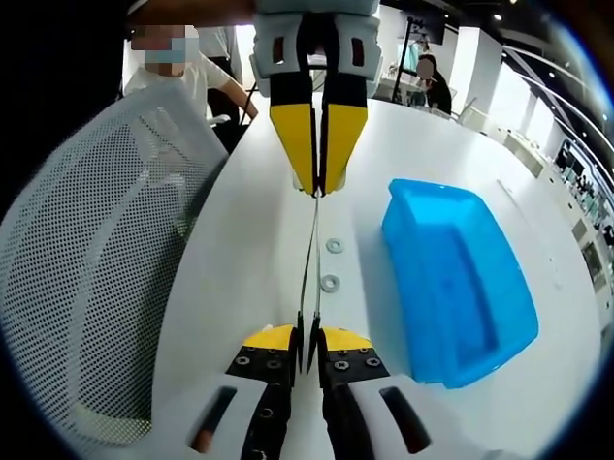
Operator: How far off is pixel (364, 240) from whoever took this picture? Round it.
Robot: About 19 centimetres from the camera.
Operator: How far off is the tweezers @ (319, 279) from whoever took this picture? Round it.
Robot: About 16 centimetres from the camera.
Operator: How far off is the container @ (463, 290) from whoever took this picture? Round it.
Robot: About 15 centimetres from the camera.
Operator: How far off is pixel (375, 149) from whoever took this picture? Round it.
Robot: About 32 centimetres from the camera.
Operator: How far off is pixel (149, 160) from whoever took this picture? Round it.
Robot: About 17 centimetres from the camera.
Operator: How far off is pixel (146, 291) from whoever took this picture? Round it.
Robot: About 15 centimetres from the camera.
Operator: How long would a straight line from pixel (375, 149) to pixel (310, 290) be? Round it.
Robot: approx 27 centimetres
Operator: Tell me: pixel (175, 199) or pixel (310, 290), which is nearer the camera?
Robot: It's pixel (310, 290).
